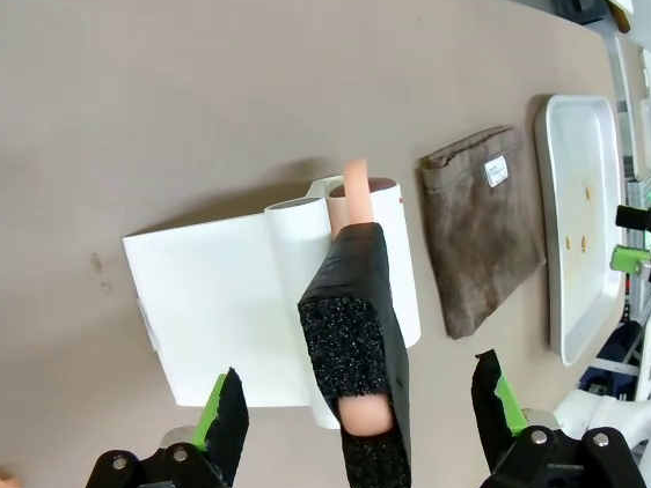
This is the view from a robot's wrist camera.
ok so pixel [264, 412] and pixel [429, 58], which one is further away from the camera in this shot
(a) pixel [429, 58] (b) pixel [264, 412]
(a) pixel [429, 58]
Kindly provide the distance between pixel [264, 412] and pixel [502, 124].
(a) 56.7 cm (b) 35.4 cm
(b) 35.4 cm
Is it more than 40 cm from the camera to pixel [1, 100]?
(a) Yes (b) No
(b) No
